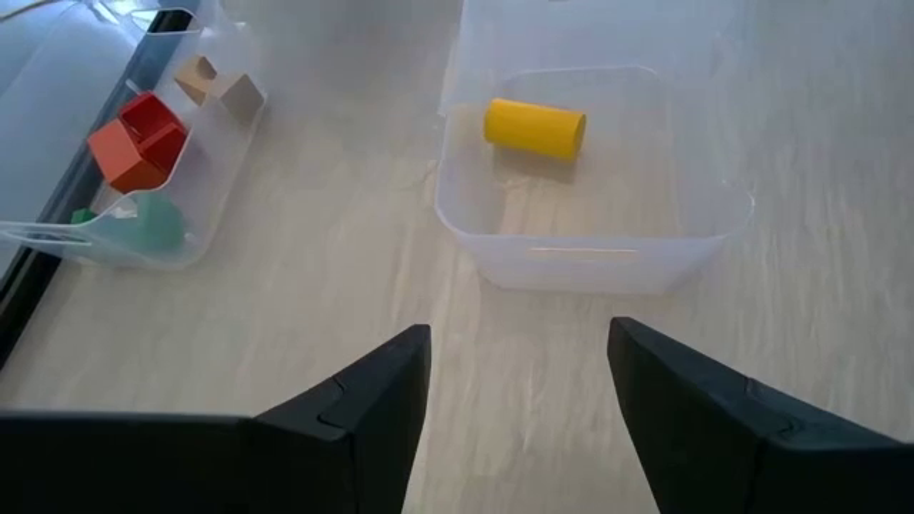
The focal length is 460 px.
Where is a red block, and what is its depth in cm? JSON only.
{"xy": [142, 139], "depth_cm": 34.8}
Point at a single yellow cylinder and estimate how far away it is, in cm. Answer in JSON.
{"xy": [533, 127], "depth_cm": 29.1}
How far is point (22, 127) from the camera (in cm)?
33.3
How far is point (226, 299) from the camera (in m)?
0.311
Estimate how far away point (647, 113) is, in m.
0.315
